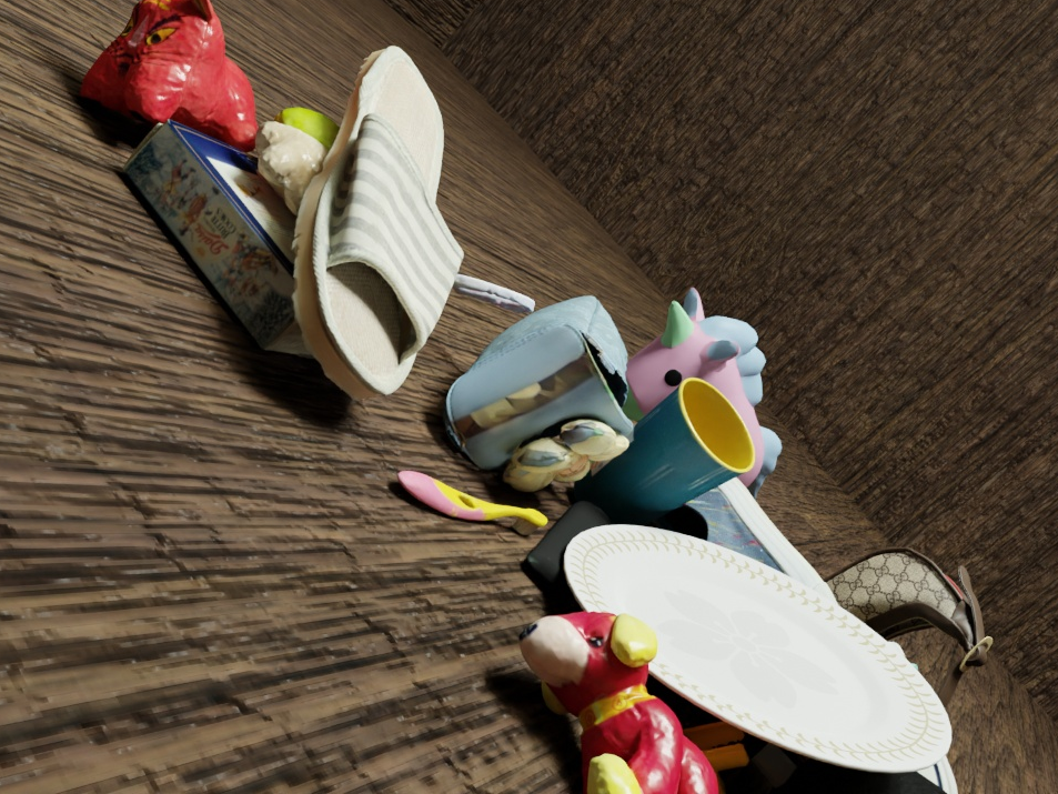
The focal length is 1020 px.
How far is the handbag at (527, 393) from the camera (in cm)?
71.6
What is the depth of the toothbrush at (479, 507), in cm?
58.9
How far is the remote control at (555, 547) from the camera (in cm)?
66.2
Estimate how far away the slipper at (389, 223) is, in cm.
59.7
